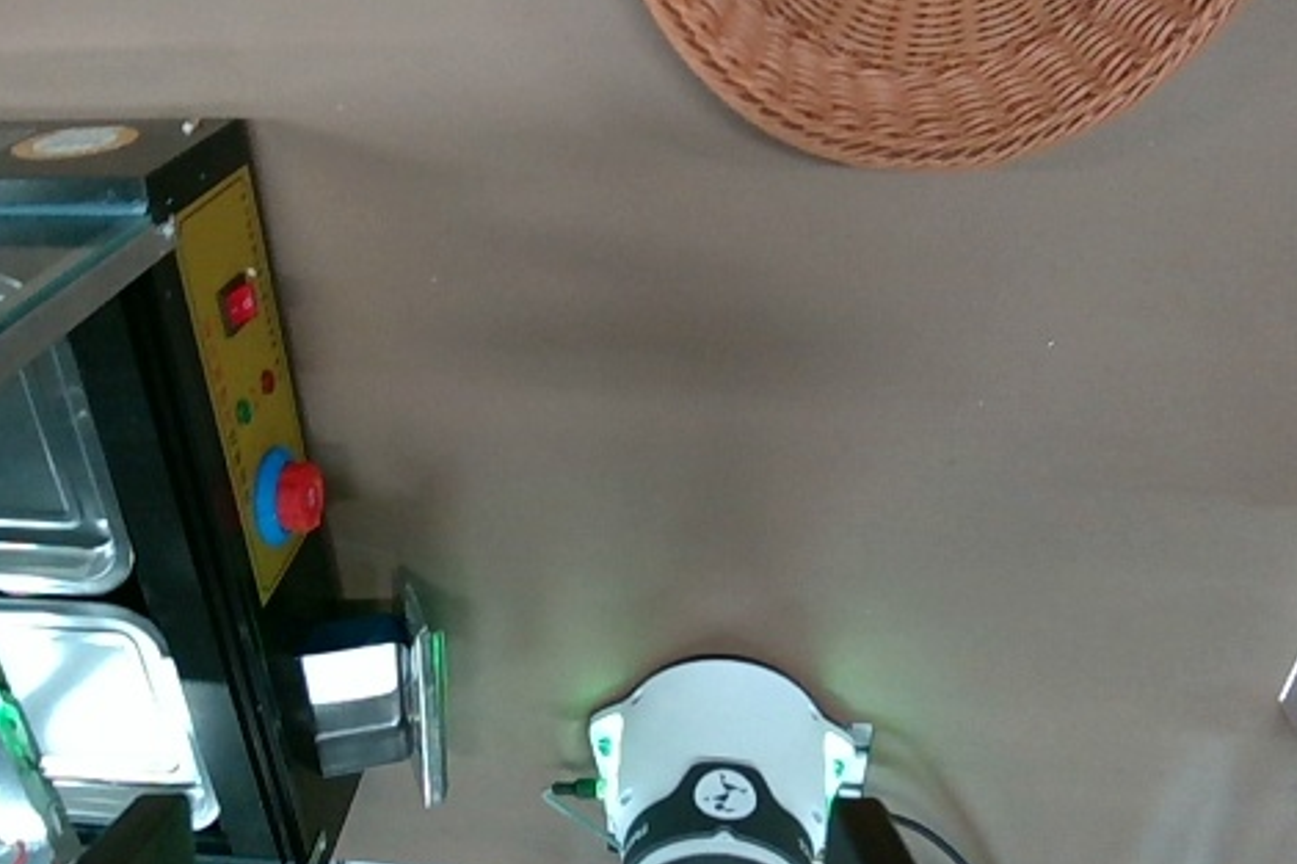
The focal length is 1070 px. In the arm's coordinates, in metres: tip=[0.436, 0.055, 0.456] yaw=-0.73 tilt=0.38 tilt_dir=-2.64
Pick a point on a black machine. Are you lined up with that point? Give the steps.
Black machine: at (202, 390)
Going straight down, the gripper lands at: (684, 133)
Offset right in the image ≈ -0.230 m
Offset up in the image ≈ -0.105 m
Image right, in the arm's axes = (cos(yaw), sin(yaw)) = (cos(-0.73), sin(-0.73)) = (0.745, -0.667)
Image up, in the arm's axes = (-sin(yaw), cos(yaw)) = (0.667, 0.745)
Move = offset right × image right + offset up × image up = -0.230 × (0.745, -0.667) + (-0.105) × (0.667, 0.745) = (-0.241, 0.075) m
New position = tip + move = (0.436, 0.055) + (-0.241, 0.075) = (0.195, 0.130) m
Distance to move = √((-0.241)² + 0.075²) = 0.252 m
Lined up (within 0.02 m)? 0.252 ≥ 0.02, so no
